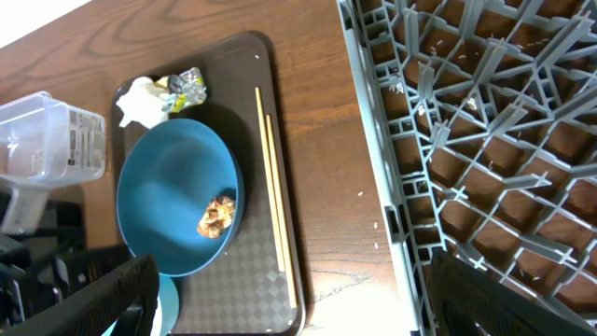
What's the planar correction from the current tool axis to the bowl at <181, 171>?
left 6.7 inches and down 4.7 inches

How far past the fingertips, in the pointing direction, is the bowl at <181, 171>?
12.9 inches

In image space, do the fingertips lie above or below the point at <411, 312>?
above

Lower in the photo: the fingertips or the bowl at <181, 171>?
the fingertips

